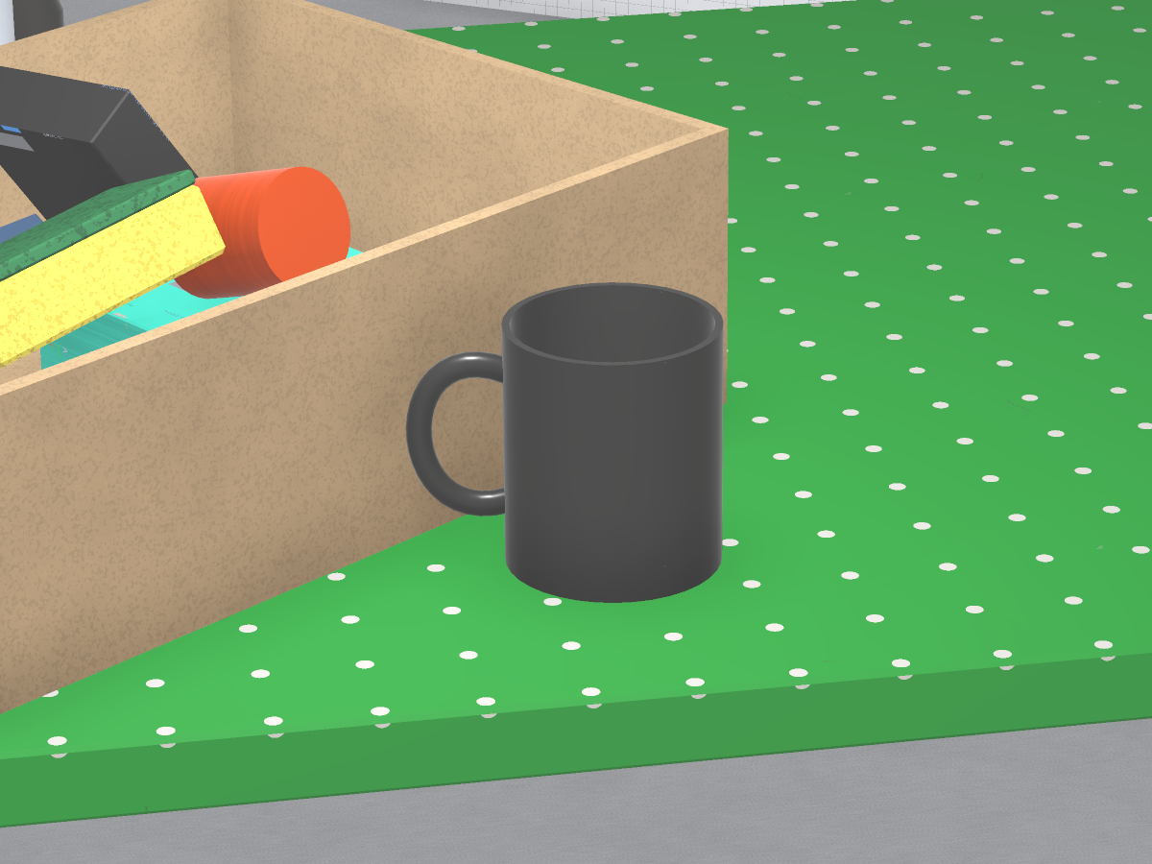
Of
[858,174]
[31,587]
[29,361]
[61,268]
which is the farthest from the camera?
[858,174]

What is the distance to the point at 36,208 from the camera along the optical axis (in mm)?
1898

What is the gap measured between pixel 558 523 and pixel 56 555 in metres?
0.19

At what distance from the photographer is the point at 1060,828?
11.300 feet

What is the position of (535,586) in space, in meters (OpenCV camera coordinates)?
(-0.015, 0.058, 1.647)

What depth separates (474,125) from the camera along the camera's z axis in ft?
6.09

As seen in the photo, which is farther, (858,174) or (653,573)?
(858,174)

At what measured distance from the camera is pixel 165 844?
3431mm

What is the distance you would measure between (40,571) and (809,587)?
0.29m

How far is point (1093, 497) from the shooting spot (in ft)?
5.64

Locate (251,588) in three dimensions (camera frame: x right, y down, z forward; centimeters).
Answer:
(-12.1, 5.8, 163.3)

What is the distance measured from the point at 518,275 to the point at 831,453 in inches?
6.22

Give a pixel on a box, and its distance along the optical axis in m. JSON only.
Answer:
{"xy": [76, 139], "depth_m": 1.762}

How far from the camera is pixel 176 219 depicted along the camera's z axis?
1681 mm

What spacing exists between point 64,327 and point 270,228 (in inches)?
3.89

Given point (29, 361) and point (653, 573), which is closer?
point (653, 573)

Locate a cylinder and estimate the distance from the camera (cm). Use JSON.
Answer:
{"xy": [269, 229], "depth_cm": 170.5}

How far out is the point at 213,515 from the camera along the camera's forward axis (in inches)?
63.28

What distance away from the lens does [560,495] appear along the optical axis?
162.4 centimetres
